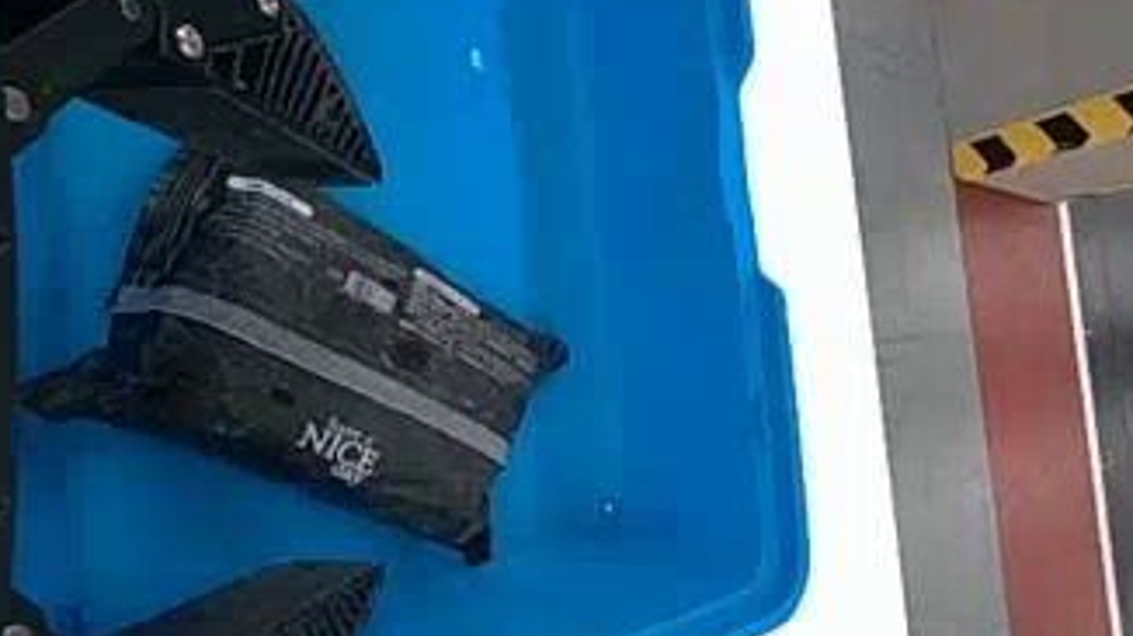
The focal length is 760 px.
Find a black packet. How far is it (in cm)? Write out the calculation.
Position in the image: (300, 356)
Edge pixels: (261, 471), (347, 218)
Size in the image = √((347 - 261)² + (471 - 218)²) = 267 px
Physical size ≈ 7.5 cm
Distance from the camera = focal length · physical size / size in the image = 760 · 7.5 / 267 = 21.3 cm
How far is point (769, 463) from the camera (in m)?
0.267
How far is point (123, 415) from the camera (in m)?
0.185
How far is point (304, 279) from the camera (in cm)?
20.5
